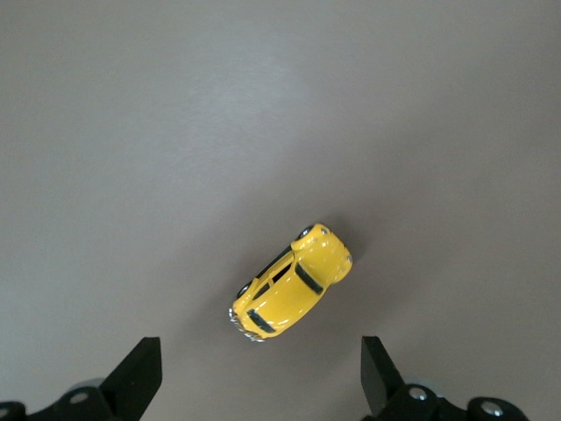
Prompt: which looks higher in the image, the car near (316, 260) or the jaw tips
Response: the car near (316, 260)

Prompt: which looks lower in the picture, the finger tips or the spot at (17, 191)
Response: the finger tips

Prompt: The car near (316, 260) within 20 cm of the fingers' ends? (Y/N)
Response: Y

